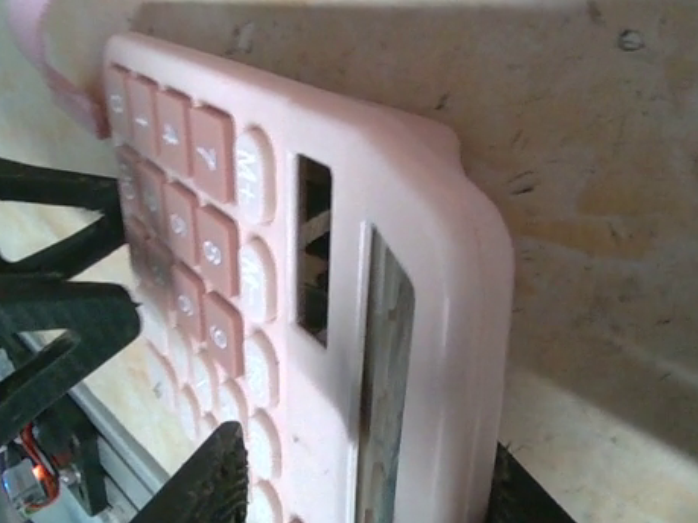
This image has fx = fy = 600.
which is deeper the spot at pixel (656,303) or the spot at pixel (102,335)
Reply in plain English. Answer: The spot at pixel (102,335) is more distant.
Guess how far the spot at pixel (318,505) is from the lens. Reply in plain English. Answer: The spot at pixel (318,505) sits about 11.6 cm away.
Could you check which is nearer to the camera, the spot at pixel (25,414) or the spot at pixel (263,247)? Reply in plain English. Answer: The spot at pixel (263,247), I think.
Quick one: depth of the spot at pixel (260,266)? Reply in plain English. Answer: Estimated at 11.0 cm.
At what distance from the camera does the spot at pixel (575,487) appear? Reply in plain English. Answer: Approximately 10.7 cm.
